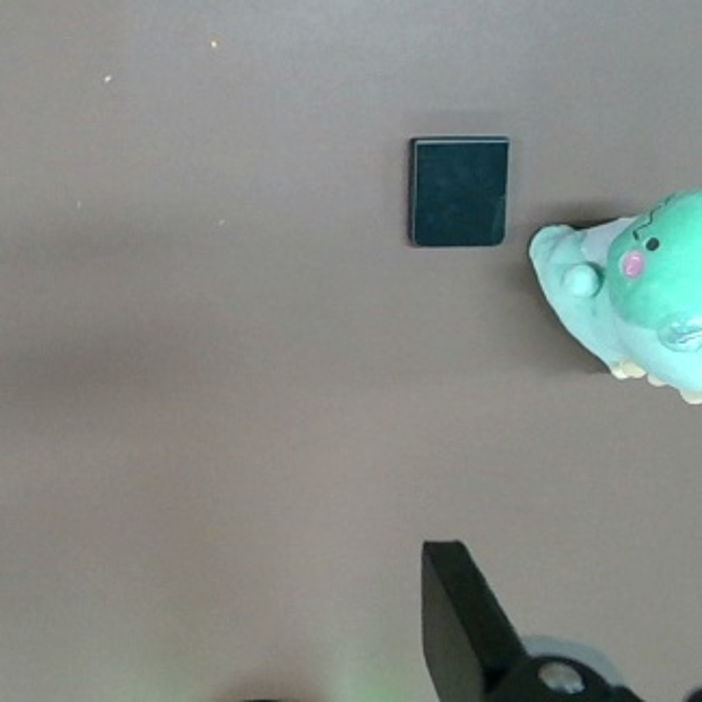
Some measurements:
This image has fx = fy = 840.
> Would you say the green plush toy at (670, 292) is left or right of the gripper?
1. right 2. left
1
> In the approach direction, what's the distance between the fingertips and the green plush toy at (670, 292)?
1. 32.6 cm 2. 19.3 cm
1
